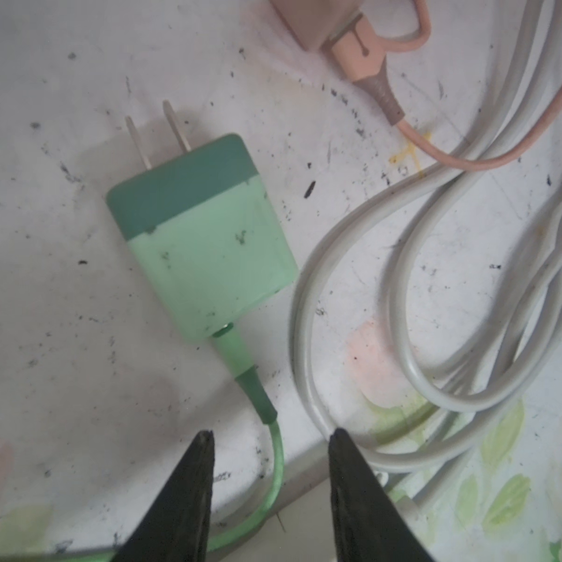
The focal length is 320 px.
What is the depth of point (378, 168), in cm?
13.7
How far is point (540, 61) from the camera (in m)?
0.142
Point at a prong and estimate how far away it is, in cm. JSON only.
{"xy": [167, 106], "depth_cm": 10.6}
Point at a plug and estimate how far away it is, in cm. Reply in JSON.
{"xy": [195, 217], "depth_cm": 8.9}
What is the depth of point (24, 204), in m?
0.094
